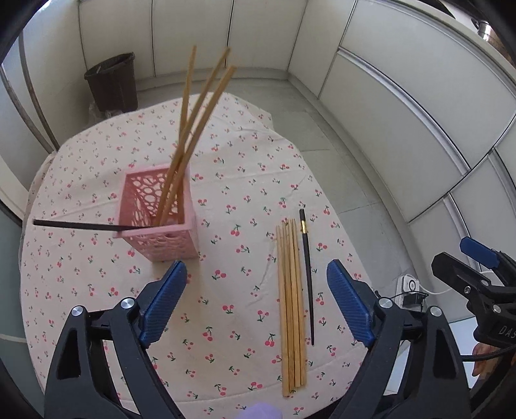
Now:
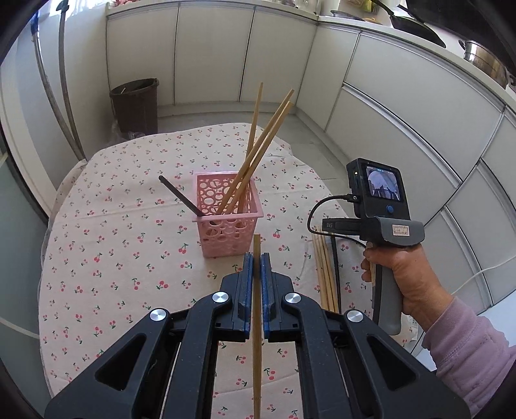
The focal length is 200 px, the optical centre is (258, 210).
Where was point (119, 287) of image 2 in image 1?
[78, 294]
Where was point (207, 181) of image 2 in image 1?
[139, 179]
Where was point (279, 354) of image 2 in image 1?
[230, 371]
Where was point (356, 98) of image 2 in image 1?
[352, 64]
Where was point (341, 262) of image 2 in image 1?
[315, 266]
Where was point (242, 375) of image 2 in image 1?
[192, 388]
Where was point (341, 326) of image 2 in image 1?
on the gripper
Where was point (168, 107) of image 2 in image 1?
[149, 80]
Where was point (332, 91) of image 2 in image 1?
[327, 56]
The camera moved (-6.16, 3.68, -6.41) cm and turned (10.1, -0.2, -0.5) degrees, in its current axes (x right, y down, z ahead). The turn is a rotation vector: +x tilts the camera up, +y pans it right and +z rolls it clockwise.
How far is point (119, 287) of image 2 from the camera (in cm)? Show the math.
In image 1: (78, 294)
Lens distortion: too large to triangulate
Estimated depth ≈ 22.1 cm
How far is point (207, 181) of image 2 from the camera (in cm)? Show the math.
In image 1: (139, 179)
Lens distortion: too large to triangulate
Estimated depth ≈ 25.7 cm
